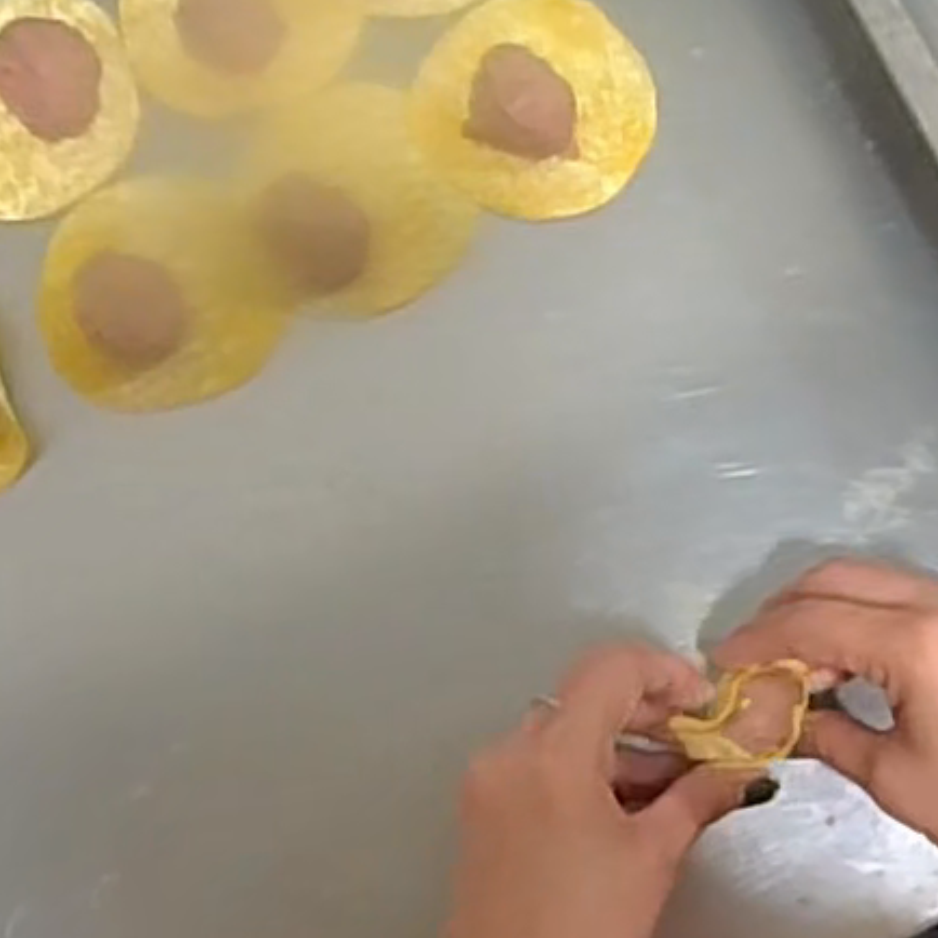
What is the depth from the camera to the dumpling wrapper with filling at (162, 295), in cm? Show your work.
Edge pixels: (37, 312), (287, 312)
Physical size across the view: about 8.5 cm
Size in the image = 287 - 37 = 250 px
Focal length: about 1390 px
Depth = focal length * physical size / size in the image = 1390 * 8.5 / 250 = 47.3 cm
